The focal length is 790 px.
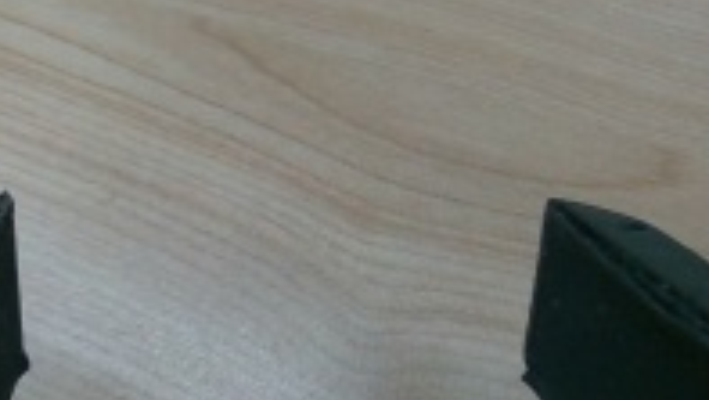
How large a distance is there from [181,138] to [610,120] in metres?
0.09

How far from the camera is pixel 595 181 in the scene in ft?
0.53

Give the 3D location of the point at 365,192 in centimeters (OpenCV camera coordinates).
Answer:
(0.1, -0.1, 15.2)

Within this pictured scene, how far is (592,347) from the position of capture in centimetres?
9.3

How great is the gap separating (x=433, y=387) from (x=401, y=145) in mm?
47

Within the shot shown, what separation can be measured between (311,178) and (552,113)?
51 millimetres

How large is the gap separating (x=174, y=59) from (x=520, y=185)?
0.07m

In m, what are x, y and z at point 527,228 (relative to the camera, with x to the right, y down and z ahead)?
(0.031, 0.005, 0.154)

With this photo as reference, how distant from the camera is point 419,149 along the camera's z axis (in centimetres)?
15.8

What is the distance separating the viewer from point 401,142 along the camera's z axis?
0.518ft

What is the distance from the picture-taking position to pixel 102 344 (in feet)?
0.43

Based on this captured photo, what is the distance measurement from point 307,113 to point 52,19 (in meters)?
0.06

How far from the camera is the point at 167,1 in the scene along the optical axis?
0.537ft

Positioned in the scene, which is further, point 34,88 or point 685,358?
point 34,88

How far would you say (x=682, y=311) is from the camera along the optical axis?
0.262 ft

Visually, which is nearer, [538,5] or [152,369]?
[152,369]

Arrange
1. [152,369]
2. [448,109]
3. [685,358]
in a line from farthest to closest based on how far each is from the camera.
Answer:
[448,109], [152,369], [685,358]

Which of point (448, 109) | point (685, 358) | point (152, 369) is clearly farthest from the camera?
point (448, 109)

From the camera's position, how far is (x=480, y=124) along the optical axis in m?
0.16

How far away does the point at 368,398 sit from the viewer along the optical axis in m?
0.14

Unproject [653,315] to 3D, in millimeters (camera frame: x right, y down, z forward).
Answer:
(28, 11, 82)

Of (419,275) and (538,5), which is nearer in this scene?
(419,275)

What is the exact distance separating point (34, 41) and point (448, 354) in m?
0.10
